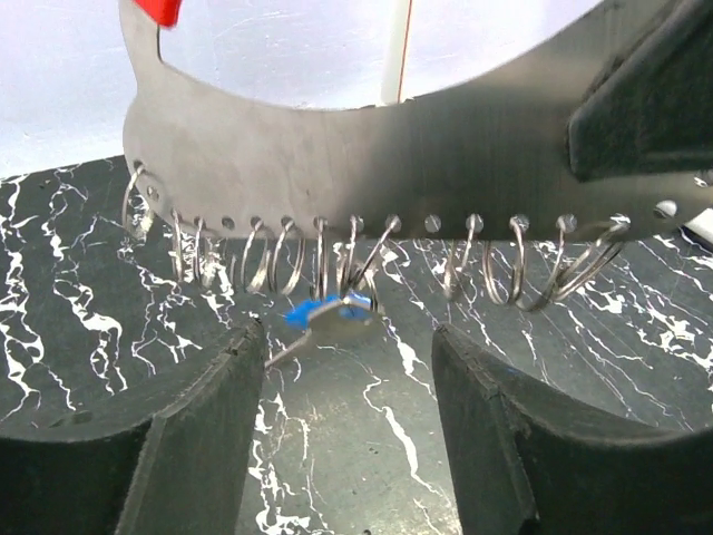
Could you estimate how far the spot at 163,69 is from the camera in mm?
about 122 millimetres

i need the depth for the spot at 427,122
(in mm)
about 105 millimetres

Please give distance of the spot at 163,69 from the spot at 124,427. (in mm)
about 92 millimetres

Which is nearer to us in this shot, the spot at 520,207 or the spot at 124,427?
the spot at 124,427

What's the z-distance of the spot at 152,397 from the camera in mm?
about 84 millimetres

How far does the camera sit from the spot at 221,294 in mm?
about 399 millimetres

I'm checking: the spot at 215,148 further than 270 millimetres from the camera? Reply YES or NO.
NO

